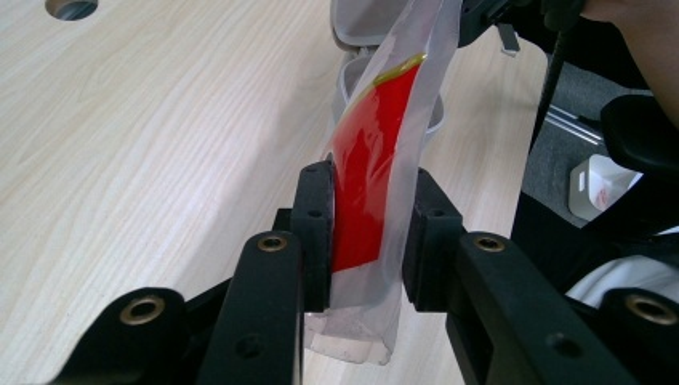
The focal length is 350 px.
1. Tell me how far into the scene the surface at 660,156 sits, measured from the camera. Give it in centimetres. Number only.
34
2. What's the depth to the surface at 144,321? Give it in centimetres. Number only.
6
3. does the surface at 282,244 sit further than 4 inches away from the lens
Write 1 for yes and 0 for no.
0
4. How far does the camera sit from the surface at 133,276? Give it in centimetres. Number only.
27
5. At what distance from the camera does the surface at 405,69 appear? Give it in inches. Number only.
4
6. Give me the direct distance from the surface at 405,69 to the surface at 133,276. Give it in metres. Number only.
0.27
